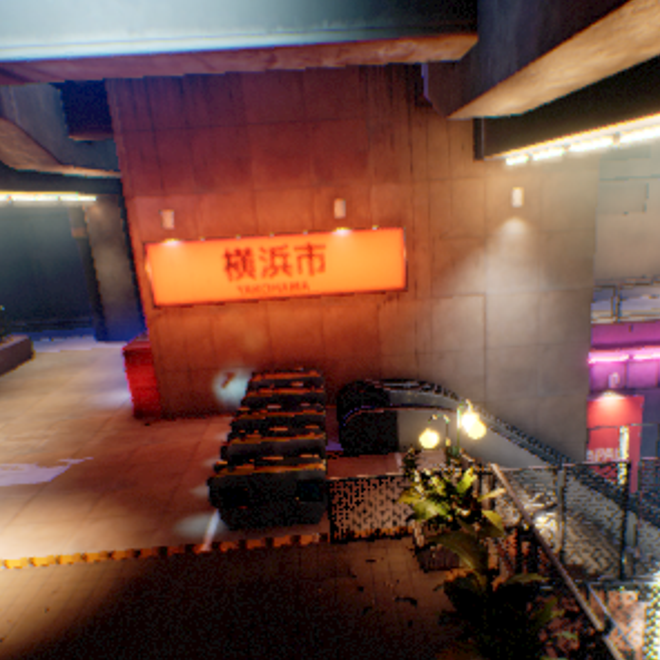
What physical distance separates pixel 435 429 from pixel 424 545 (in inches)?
238

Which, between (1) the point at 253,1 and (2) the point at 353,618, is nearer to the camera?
(2) the point at 353,618

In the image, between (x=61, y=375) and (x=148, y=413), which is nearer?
(x=148, y=413)

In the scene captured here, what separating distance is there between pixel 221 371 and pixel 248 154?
562cm

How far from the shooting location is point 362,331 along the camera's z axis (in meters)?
20.1

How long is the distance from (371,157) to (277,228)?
3.00 m

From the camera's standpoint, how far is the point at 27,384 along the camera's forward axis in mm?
26263

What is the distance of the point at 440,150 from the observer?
762 inches

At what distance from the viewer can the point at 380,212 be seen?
19574 millimetres

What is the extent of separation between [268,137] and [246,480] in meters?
9.97

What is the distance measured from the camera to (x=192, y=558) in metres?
11.7

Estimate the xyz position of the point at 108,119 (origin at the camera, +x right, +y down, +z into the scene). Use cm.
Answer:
(-629, -577, 2262)

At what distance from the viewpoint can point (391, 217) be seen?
19.6 metres

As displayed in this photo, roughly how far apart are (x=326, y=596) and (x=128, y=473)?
7549mm

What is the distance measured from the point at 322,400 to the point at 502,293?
6.03 m

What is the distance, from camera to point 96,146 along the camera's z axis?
25.3m

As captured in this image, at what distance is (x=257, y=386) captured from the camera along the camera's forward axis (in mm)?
19594

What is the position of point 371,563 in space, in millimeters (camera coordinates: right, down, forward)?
(672, 3767, 10969)

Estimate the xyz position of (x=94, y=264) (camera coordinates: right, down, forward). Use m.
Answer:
(-10.27, -2.55, 33.43)

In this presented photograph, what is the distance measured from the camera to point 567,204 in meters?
19.6

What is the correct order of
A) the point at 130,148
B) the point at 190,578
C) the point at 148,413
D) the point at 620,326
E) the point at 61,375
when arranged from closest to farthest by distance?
the point at 190,578 < the point at 130,148 < the point at 148,413 < the point at 620,326 < the point at 61,375

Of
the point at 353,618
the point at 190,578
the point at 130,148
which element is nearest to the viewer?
the point at 353,618

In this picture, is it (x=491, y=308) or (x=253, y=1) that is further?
(x=491, y=308)
